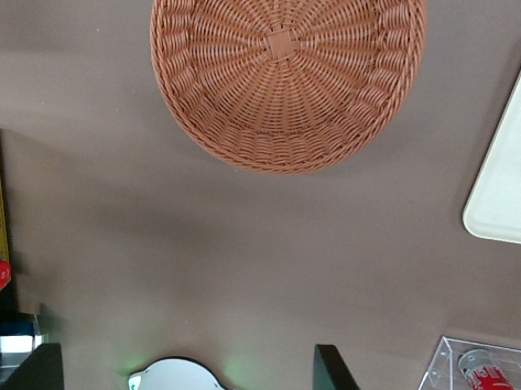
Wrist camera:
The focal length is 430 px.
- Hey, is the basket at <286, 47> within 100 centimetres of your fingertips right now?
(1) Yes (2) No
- 1
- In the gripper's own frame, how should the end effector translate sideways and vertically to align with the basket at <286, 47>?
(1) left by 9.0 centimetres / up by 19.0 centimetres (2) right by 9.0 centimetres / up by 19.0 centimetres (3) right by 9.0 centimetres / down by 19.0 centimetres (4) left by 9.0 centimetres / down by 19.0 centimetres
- 2
